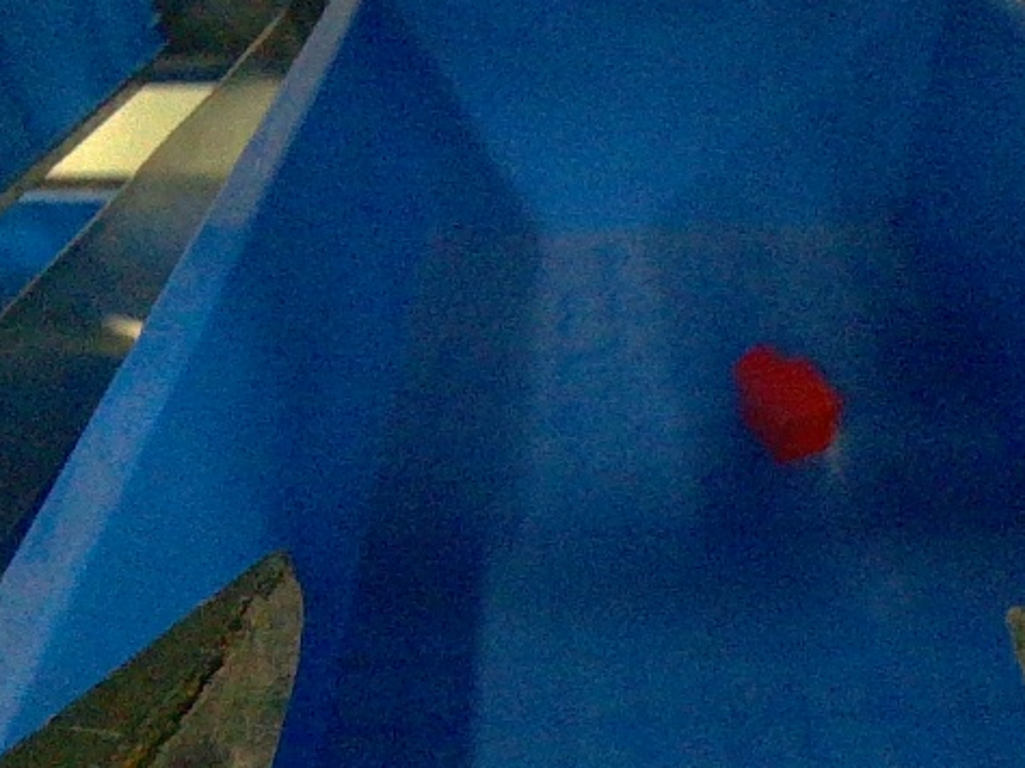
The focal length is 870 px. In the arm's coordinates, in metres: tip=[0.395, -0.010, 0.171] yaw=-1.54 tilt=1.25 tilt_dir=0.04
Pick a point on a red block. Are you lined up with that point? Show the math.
Red block: at (788, 403)
Going straight down, the gripper lands: below the image
Offset right in the image: about 0.082 m
Offset up in the image: about 0.228 m
Image right, in the arm's axes = (cos(yaw), sin(yaw)) = (cos(-1.54), sin(-1.54)) = (0.031, -1.000)
Image up, in the arm's axes = (-sin(yaw), cos(yaw)) = (1.000, 0.031)
Move = offset right * image right + offset up * image up = 0.082 * (0.031, -1.000) + 0.228 * (1.000, 0.031) = (0.231, -0.075) m
Target = tip + move = (0.395, -0.010) + (0.231, -0.075) = (0.626, -0.085) m
Length of the move = sqrt(0.231^2 + (-0.075)^2) = 0.243 m
Lined up (within 0.02 m)? 0.243 >= 0.02, so no
